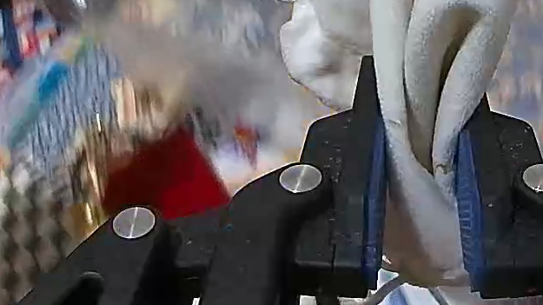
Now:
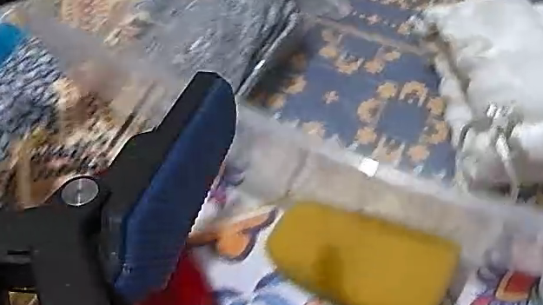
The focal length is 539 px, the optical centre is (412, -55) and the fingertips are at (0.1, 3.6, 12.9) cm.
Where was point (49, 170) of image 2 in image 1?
[111, 155]
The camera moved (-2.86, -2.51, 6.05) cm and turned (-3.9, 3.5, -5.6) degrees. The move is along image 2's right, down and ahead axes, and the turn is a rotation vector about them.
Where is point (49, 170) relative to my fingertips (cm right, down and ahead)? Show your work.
Same point in image 1: (111, 155)
Lens distortion: too large to triangulate
Depth ≈ 20.7 cm
Right of the camera ≈ -18.1 cm
Down from the camera ≈ 11.3 cm
From the fingertips = (right, down, depth) - fingertips = (-18.1, 11.3, 20.7) - (0.1, 3.6, 12.9) = (-18.2, 7.7, 7.8) cm
Between the fingers? no
